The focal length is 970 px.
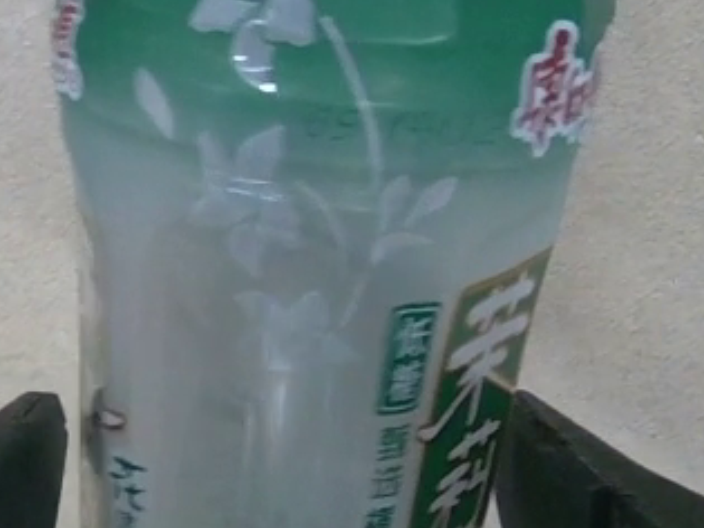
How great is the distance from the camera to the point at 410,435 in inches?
4.10

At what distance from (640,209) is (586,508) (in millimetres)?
66

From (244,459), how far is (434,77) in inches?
1.71

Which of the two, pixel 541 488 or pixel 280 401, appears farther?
pixel 541 488

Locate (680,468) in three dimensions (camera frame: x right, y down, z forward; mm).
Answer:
(58, 36, 173)

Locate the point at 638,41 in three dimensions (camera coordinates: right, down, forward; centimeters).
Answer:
(4.2, -3.3, 14.7)

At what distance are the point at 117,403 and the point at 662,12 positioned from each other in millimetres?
97

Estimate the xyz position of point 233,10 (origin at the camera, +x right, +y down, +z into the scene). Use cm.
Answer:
(-1.1, -2.2, 8.6)

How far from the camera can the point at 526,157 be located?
0.097 meters

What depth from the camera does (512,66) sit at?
0.092m

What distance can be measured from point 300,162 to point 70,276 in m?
0.095

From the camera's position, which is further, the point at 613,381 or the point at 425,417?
the point at 613,381

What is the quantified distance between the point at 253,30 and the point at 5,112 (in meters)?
0.091

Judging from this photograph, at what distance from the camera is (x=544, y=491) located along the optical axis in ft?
0.401

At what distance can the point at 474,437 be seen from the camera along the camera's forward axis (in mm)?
112

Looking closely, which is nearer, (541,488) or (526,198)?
(526,198)

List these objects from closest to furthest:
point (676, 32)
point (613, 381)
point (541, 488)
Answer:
point (541, 488) → point (676, 32) → point (613, 381)

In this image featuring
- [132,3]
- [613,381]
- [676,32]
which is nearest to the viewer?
[132,3]

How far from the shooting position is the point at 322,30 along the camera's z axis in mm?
86

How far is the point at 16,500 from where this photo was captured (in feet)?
0.393

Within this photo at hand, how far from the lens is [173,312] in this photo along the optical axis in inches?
3.78

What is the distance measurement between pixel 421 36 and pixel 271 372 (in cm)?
3.6

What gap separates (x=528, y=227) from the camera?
104mm
